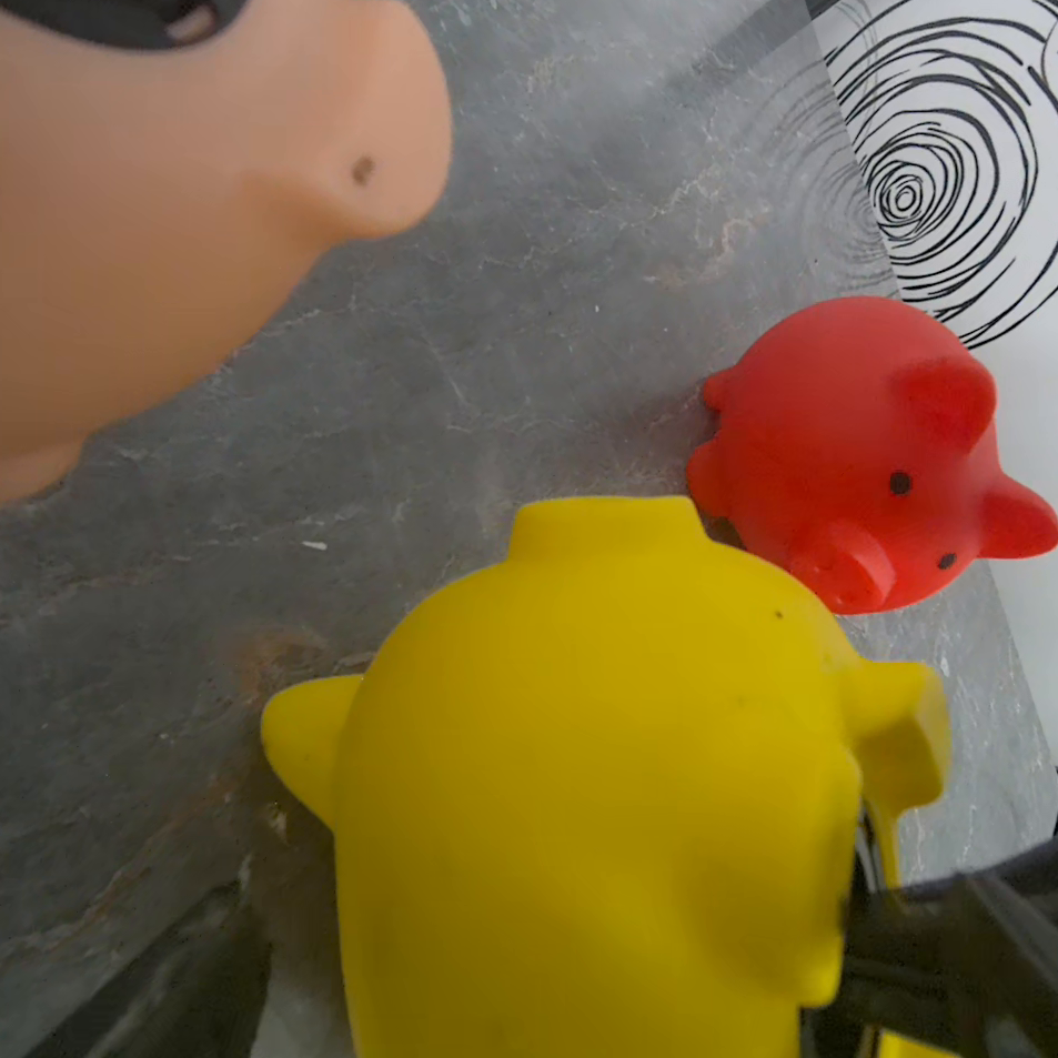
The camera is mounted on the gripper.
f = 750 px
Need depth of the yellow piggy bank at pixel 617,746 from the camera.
Roughly 0.096 m.
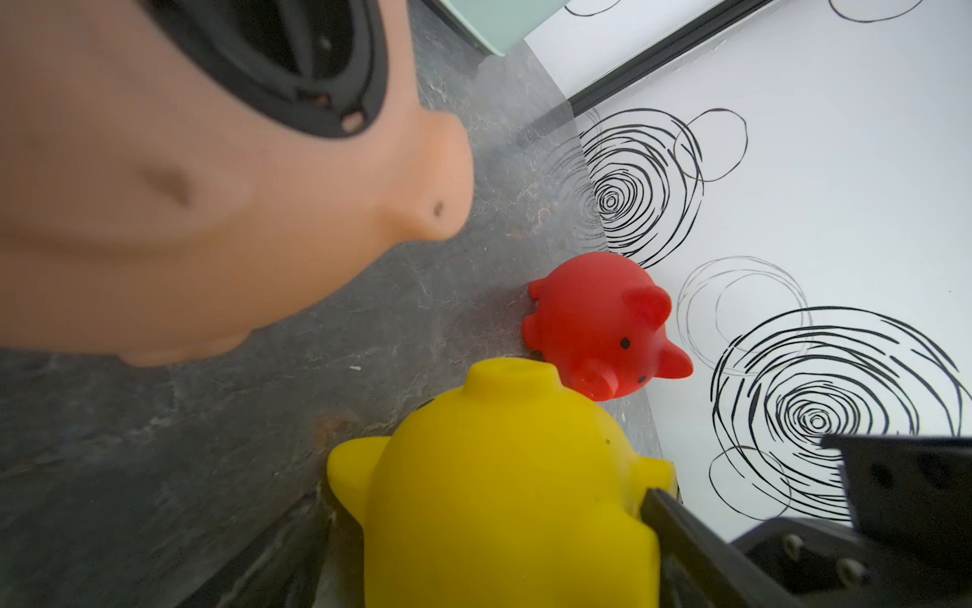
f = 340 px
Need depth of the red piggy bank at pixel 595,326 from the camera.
Roughly 0.242 m.
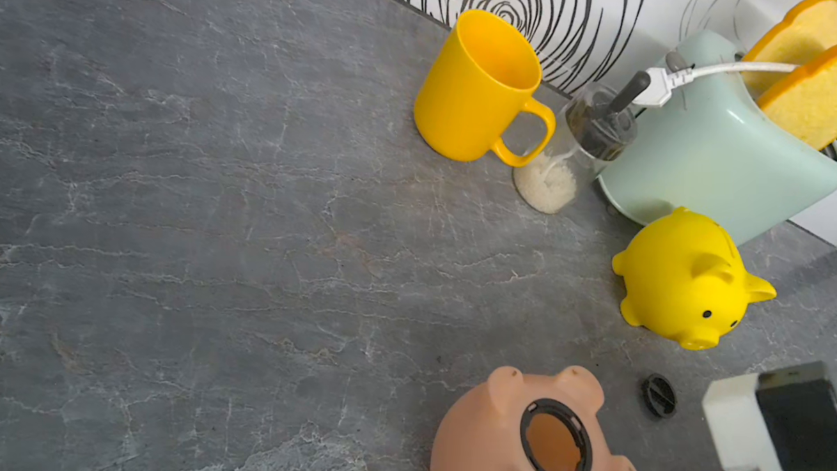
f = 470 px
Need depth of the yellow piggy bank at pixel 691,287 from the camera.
Roughly 0.396 m.
